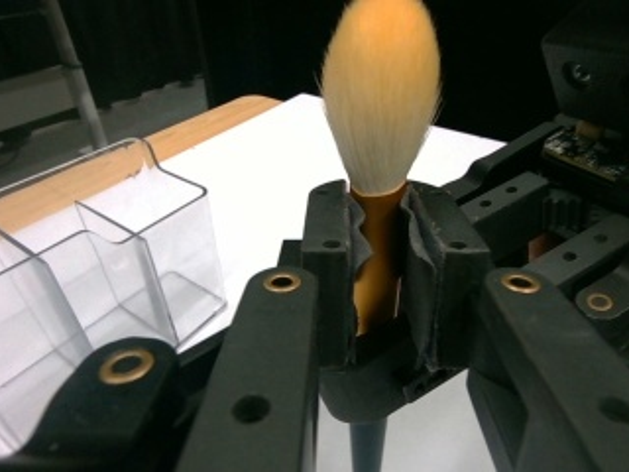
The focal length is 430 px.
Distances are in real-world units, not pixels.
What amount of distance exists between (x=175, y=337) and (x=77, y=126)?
7.204 feet

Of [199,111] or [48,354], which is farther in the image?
[199,111]

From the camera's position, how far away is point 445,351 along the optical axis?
82 millimetres

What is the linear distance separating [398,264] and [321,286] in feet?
0.105

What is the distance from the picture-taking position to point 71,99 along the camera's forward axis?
1.654 metres

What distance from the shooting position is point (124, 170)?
25.2 cm

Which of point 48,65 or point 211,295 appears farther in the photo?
point 48,65

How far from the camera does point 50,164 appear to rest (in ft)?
6.009

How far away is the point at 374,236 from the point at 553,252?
0.052 meters

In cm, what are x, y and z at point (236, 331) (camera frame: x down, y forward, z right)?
(1.4, 6.3, -1.1)

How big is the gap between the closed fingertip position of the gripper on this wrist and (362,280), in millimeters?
16

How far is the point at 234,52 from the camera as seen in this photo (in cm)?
134.5

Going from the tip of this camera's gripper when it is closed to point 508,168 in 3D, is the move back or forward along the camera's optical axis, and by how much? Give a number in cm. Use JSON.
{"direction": "forward", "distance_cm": 4.3}

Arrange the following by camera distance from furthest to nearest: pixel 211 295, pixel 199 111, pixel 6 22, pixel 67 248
pixel 199 111
pixel 6 22
pixel 211 295
pixel 67 248

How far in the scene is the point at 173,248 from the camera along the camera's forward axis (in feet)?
0.748

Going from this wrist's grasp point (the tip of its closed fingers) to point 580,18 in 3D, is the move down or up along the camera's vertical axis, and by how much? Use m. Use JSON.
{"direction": "up", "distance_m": 0.061}

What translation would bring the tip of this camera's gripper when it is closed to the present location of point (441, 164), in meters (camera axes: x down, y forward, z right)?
(-0.070, 0.326, 0.119)

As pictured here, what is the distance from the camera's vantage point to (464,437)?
0.690 ft

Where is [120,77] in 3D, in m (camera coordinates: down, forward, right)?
(-0.798, 2.217, -0.970)

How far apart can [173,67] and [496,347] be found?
2.630m

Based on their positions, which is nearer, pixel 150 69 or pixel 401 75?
pixel 401 75

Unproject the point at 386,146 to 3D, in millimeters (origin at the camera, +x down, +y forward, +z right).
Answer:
(-19, 89, 15)

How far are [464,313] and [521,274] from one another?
0.045 feet

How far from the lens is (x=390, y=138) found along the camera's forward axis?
0.285 ft

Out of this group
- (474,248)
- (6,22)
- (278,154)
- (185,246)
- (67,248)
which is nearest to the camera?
(474,248)

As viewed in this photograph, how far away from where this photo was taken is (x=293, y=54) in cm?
128.1

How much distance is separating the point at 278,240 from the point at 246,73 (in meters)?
1.174
